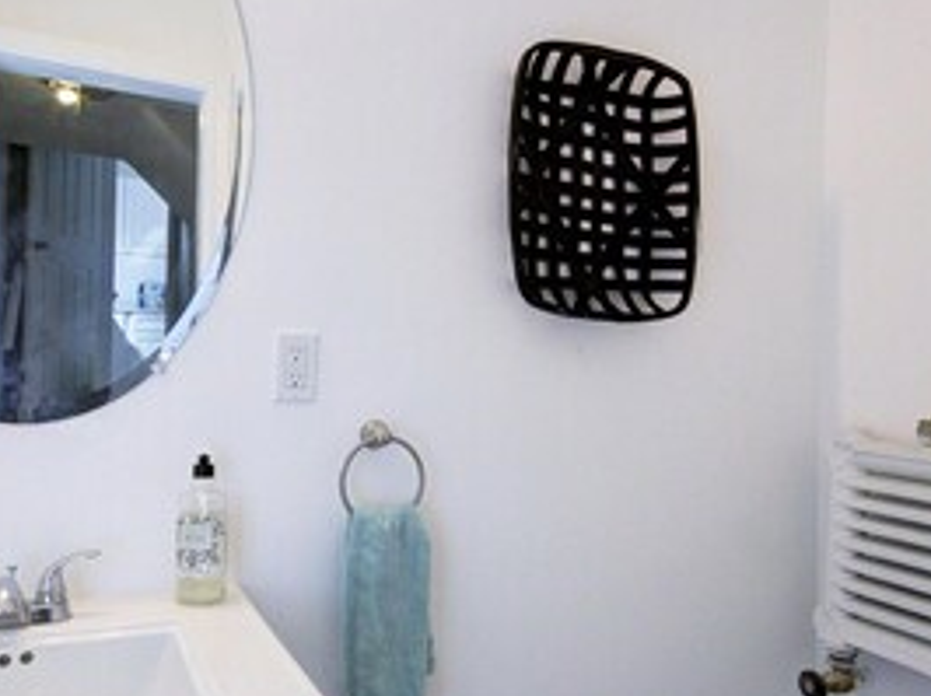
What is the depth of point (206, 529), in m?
1.146
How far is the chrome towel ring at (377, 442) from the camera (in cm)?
129.2
